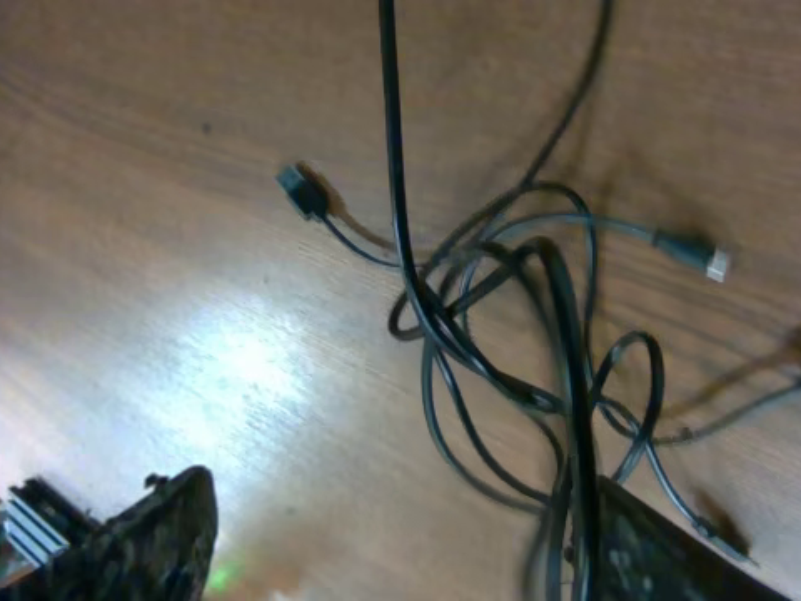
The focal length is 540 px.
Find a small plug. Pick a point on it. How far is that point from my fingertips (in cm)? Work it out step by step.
Where the fingertips would meet: at (399, 498), depth ≈ 9.5 cm
Small plug: at (693, 249), depth ≈ 20.0 cm
Ahead = object depth − fingertip depth = 20.0 − 9.5 = 10.5 cm
Right of the fingertips ≈ 10.9 cm
Down from the fingertips ≈ -5.3 cm
Total distance = √(ahead² + right² + down²) = √(10.5² + 10.9² + (-5.3)²) = 16.0 cm
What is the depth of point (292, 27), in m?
0.27
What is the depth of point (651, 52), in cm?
19.5
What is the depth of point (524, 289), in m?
0.23
